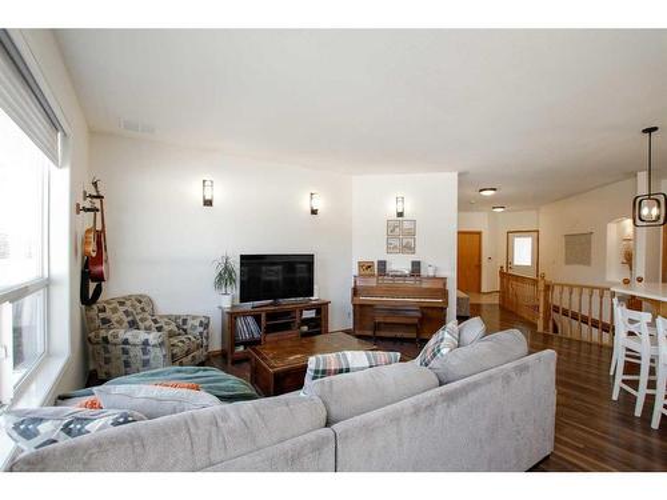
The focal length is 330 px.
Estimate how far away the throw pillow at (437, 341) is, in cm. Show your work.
Opposite edges: (414, 360), (458, 332)
True size ≈ 30.5 cm
Size in pixels = sqrt((458 - 414)^2 + (360 - 332)^2) = 52 px
Distance = focal length * true size / size in pixels = 330 * 30.5 / 52 = 193.6 cm
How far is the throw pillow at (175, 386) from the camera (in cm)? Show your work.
Opposite edges: (154, 383), (200, 388)
True size ≈ 21.4 cm
Size in pixels = sqrt((200 - 154)^2 + (388 - 383)^2) = 46 px
Distance = focal length * true size / size in pixels = 330 * 21.4 / 46 = 153.5 cm
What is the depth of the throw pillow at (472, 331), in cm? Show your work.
Opposite edges: (472, 317), (472, 343)
True size ≈ 16.2 cm
Size in pixels = 343 - 317 = 26 px
Distance = focal length * true size / size in pixels = 330 * 16.2 / 26 = 205.6 cm
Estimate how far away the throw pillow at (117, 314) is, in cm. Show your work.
Opposite edges: (97, 315), (138, 315)
True size ≈ 38.8 cm
Size in pixels = 138 - 97 = 41 px
Distance = focal length * true size / size in pixels = 330 * 38.8 / 41 = 312.3 cm
